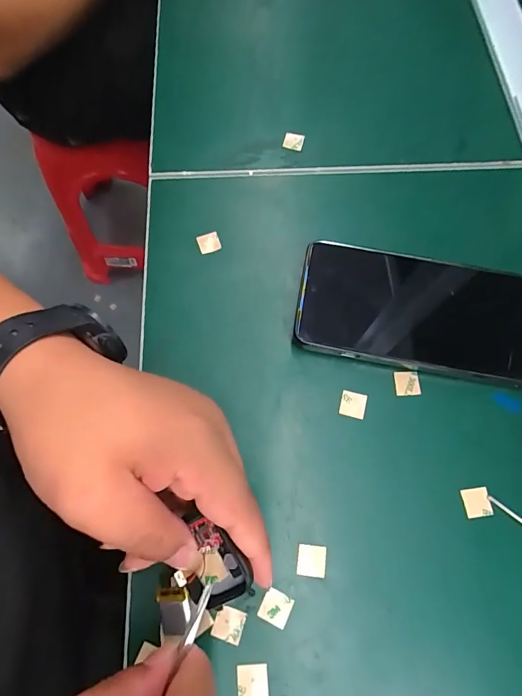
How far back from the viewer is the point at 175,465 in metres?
0.167

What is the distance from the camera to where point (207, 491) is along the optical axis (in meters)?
0.171

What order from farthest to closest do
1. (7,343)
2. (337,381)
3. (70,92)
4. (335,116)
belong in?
1. (335,116)
2. (70,92)
3. (337,381)
4. (7,343)

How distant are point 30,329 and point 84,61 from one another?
49.2cm

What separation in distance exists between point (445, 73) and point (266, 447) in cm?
77.5

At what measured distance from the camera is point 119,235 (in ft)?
3.961

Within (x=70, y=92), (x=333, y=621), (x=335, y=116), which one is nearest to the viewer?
(x=333, y=621)

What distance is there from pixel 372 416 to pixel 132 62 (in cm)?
52.5

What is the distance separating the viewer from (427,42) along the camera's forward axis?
2.164 feet

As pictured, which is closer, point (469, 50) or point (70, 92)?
point (70, 92)

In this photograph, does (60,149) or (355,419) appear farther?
(60,149)

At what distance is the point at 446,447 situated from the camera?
245 millimetres

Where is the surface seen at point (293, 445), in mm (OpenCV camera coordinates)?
(19, 58, 240)

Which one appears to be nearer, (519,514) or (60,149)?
(519,514)

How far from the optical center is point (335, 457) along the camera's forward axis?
0.241 m

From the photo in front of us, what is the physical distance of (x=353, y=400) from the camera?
253 millimetres

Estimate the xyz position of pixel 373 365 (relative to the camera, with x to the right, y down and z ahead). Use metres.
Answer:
(0.073, 0.011, 0.263)

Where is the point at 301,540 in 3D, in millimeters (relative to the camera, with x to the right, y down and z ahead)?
(23, 108, 227)

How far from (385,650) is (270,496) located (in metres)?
0.095

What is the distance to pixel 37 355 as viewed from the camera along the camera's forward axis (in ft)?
0.611

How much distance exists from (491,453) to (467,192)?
201 mm

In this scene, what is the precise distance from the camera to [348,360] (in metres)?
0.264

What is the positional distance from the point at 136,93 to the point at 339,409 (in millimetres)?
529
